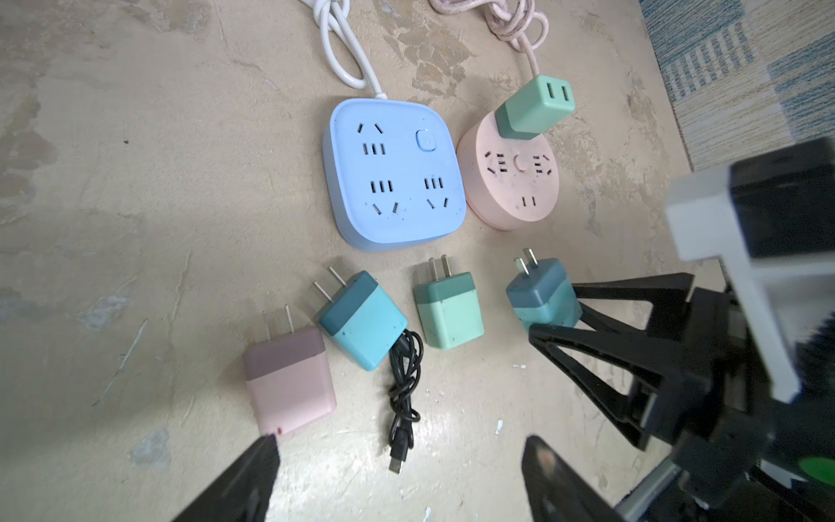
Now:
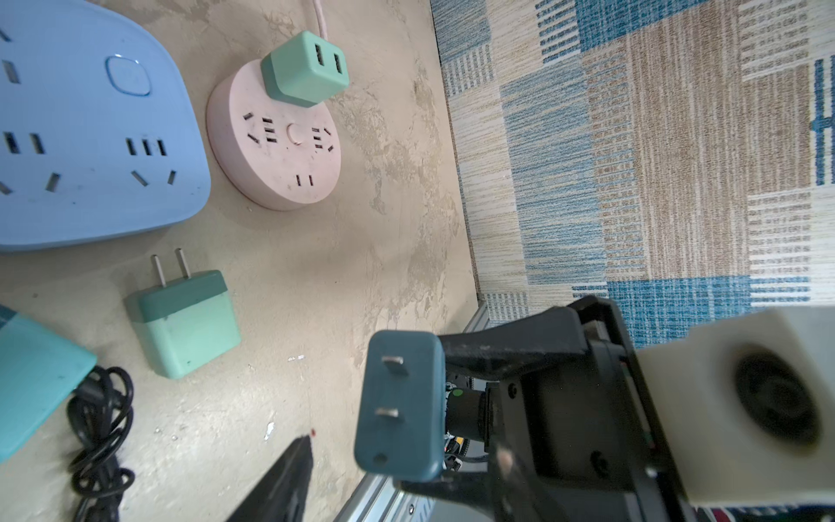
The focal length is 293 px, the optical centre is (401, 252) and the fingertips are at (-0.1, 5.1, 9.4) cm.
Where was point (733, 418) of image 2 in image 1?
out of view
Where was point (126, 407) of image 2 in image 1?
[417, 363]
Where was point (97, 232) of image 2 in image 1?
[412, 238]
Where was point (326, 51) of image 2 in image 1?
[555, 86]
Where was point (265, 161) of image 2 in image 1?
[500, 187]
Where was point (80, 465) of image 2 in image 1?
[393, 393]
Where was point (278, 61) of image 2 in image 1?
[512, 106]
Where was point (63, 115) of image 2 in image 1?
[399, 168]
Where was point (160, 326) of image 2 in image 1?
[437, 307]
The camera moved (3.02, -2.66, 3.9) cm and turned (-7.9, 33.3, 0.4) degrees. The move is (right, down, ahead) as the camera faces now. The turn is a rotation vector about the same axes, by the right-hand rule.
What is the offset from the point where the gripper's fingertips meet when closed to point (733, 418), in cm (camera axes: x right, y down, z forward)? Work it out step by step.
Match in image 1: out of view, so can't triangulate
Depth ≈ 8.8 cm
Right of the camera ≈ 10.0 cm
Down from the camera ≈ 4.6 cm
Offset = (right, down, depth) - fingertips = (10.0, 4.6, 8.8) - (-0.1, 5.1, 9.4) = (10.1, -0.5, -0.6) cm
Would closing now pinch that exact spot? no
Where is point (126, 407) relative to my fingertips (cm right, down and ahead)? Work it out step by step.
Match in image 1: (417, 363)
Lens distortion: small
With the camera's turn undone = (417, 363) rotated by (7.9, -33.3, -0.4) degrees = (235, 331)
Disparity in x = 235 - 126 = 109 px
Pixels from centre = 235 - 401 = -166 px
Depth = (focal length · move right - pixels from centre · move ahead) / disparity = (293 · 3.02 - (-166) · 3.9) / 109 = (884.86 - (-647.4)) / 109 = 1532.26 / 109 = 14.1 cm
Right of the camera ≈ -13.3 cm
Down from the camera ≈ 7.0 cm
Offset = (right, down, depth) - fingertips = (-13.3, 7.0, 14.1) - (-0.1, 5.1, 9.4) = (-13.2, 1.9, 4.7) cm
Would closing now pinch that exact spot? no
